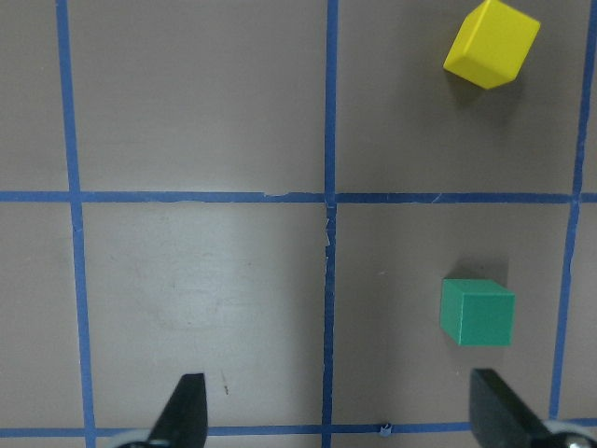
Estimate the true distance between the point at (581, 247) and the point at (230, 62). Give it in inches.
15.3 inches
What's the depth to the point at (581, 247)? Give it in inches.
17.1 inches
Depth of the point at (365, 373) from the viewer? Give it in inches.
17.5 inches
